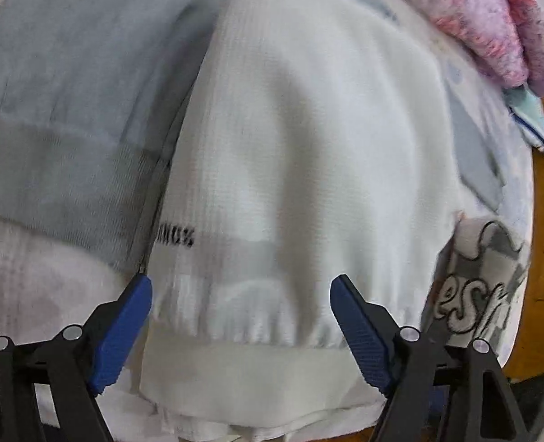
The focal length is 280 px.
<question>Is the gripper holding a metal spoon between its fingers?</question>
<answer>No, it isn't.</answer>
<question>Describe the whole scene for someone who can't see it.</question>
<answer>A large piece of white fabric lies spread out in the middle, with grey fabric to its left and a black-and-white patterned item to its right. Something pink and fluffy is in the top right corner, near a bit of teal. Two dark gripper fingers with blue-grey tips reach in from the bottom of the view.</answer>
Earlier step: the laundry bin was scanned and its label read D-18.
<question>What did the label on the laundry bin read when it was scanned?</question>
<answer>D-18</answer>
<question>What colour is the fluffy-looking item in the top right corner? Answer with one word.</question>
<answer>Pink</answer>
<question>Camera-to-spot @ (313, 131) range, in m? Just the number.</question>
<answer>0.144</answer>
